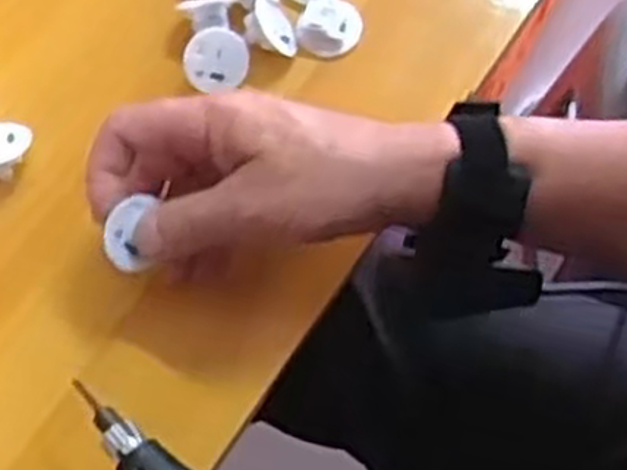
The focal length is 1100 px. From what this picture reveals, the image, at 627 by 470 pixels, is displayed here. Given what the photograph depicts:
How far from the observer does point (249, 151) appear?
0.45 meters

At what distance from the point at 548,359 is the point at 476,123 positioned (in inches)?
6.83

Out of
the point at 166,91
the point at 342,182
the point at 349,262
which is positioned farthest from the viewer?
the point at 166,91

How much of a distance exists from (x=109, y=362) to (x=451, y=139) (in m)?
0.19

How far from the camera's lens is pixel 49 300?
519 mm

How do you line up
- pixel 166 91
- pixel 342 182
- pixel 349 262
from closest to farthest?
pixel 342 182 < pixel 349 262 < pixel 166 91

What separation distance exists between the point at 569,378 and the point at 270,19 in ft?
0.79

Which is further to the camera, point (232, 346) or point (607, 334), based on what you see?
point (607, 334)

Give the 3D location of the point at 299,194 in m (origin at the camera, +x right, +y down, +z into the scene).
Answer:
(-0.006, -0.017, 0.443)

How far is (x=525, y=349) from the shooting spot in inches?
22.93

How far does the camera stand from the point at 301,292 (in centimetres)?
50.9

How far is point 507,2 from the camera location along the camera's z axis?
1.886 ft

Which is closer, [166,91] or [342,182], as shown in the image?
[342,182]

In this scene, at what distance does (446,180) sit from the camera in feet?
1.46

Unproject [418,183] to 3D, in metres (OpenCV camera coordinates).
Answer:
(0.042, -0.021, 0.443)

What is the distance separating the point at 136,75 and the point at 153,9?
40mm

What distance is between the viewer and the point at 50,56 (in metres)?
0.56

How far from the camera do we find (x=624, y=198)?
0.45m

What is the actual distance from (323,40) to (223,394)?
0.596ft

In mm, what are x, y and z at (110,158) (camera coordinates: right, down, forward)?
(-87, -33, 474)

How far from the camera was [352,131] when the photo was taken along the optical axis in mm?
456

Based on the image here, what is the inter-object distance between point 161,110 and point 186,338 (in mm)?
110
